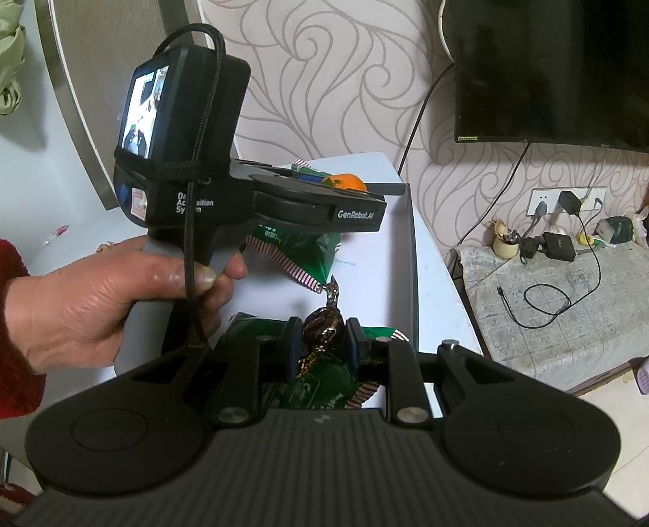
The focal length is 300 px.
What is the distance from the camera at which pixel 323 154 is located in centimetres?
62.1

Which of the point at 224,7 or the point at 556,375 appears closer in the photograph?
the point at 224,7

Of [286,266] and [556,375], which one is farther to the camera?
[556,375]

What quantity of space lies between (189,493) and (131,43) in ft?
2.16

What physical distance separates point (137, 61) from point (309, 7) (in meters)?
0.34

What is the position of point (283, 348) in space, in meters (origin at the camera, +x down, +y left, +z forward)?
(0.031, 0.013, 0.097)

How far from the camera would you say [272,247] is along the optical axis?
279mm

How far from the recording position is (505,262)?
71.9 centimetres

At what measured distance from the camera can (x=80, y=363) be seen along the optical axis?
4.43 inches

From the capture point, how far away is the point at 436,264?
0.28 metres

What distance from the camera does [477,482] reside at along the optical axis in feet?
0.11

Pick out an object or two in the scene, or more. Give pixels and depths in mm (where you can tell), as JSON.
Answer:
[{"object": "low stone shelf", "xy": [568, 292], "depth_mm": 603}, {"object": "brown foil-wrapped candy", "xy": [321, 326], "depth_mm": 137}, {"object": "box", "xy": [409, 259]}]

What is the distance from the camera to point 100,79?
41.6 centimetres

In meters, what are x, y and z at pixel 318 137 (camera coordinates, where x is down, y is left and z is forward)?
(-0.246, 0.011, 0.595)

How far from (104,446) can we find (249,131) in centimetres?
62.9

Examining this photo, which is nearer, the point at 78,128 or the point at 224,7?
the point at 224,7

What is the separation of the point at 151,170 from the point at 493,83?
0.58m

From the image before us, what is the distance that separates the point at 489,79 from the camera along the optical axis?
0.42 meters
